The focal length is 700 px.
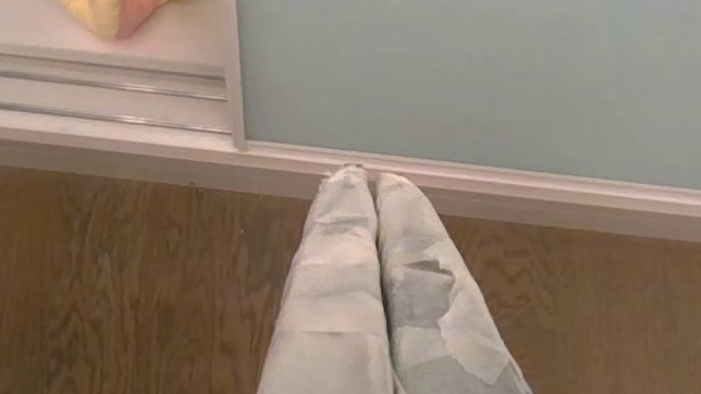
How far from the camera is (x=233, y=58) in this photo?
575 millimetres

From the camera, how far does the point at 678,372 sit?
72.1 centimetres

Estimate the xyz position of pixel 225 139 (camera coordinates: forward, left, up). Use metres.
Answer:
(0.709, 0.129, 0.058)

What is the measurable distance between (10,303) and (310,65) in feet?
1.25

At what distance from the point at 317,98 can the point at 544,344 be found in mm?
339

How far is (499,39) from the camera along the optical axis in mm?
543

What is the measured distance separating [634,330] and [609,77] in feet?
0.96

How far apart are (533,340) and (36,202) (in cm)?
53.6

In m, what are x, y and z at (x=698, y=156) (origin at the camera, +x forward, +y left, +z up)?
(0.664, -0.315, 0.037)

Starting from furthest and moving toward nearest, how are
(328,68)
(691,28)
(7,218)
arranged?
(7,218) > (328,68) > (691,28)

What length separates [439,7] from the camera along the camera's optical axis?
0.52 m

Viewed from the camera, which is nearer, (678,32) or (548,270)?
(678,32)

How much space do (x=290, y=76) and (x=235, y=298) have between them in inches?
9.36

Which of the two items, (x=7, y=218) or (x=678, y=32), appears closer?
(x=678, y=32)

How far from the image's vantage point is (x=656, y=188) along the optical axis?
2.342ft

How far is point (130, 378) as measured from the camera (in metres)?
0.65

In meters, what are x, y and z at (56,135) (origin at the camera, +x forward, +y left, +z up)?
(0.694, 0.300, 0.063)

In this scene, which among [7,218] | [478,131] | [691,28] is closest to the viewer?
[691,28]

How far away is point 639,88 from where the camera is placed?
58.5 cm

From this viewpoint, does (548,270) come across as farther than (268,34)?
Yes

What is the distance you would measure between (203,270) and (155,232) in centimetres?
6.7

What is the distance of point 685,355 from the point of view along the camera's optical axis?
2.394 feet

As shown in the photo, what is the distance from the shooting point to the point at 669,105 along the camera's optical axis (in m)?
0.60
